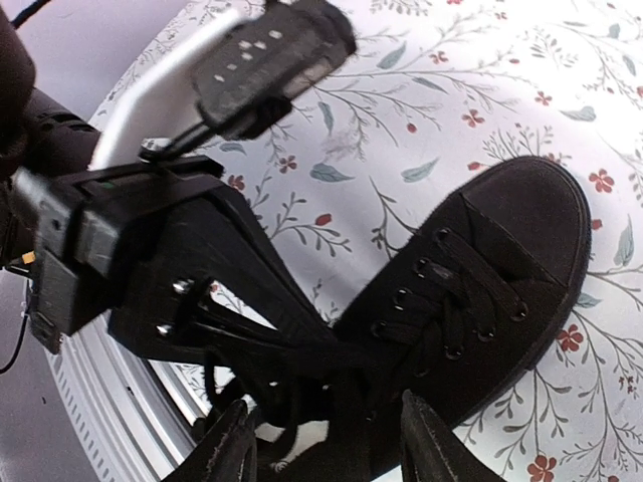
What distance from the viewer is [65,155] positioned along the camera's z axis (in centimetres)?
10.4

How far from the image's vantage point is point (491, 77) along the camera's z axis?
0.20 m

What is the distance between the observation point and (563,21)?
19.1cm

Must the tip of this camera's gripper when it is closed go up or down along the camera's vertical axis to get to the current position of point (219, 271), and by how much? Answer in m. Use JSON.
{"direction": "up", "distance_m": 0.042}

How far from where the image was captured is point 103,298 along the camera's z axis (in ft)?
0.31

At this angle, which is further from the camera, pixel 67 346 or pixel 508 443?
pixel 67 346

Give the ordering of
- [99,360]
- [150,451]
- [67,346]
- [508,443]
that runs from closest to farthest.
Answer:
[508,443] < [150,451] < [99,360] < [67,346]

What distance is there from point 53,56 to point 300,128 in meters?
0.46

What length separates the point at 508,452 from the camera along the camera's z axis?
139 millimetres

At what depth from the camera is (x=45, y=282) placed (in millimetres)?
78

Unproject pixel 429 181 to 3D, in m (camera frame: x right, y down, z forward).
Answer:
(0.065, -0.035, 0.200)

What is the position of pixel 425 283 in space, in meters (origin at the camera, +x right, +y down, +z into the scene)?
(0.044, 0.019, 0.141)

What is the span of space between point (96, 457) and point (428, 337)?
329 millimetres

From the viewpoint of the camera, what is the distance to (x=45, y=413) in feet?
0.92

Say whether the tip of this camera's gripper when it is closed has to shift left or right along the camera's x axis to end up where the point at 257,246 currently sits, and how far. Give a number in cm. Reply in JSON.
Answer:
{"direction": "left", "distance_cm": 2.5}

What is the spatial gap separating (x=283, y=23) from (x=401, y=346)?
4.78 inches

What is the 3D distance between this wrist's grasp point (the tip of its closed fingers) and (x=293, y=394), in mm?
38

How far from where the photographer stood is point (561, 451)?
0.418ft

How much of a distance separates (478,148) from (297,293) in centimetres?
14.7

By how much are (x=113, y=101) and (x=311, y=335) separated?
466 mm

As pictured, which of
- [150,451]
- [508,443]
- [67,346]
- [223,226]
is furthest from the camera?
[67,346]

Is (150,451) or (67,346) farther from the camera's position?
(67,346)

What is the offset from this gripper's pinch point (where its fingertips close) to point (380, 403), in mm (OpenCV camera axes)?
(22, 16, 36)

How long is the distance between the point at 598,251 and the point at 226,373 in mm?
242

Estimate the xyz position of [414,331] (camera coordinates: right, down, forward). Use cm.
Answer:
(3.7, 3.7, 13.2)

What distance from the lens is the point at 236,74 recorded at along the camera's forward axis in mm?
88

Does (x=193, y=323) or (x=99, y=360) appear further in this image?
(x=99, y=360)
